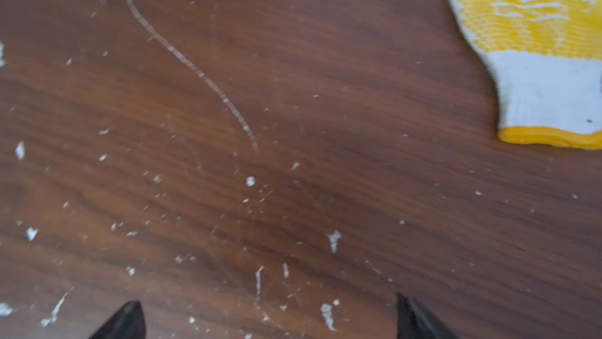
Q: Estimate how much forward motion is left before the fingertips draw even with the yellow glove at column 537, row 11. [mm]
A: 158 millimeters
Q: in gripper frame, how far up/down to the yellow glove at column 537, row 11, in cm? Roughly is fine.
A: 7 centimeters up
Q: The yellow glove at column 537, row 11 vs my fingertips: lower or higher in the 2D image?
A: higher
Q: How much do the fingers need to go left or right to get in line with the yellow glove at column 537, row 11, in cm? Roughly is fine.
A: 18 centimeters right
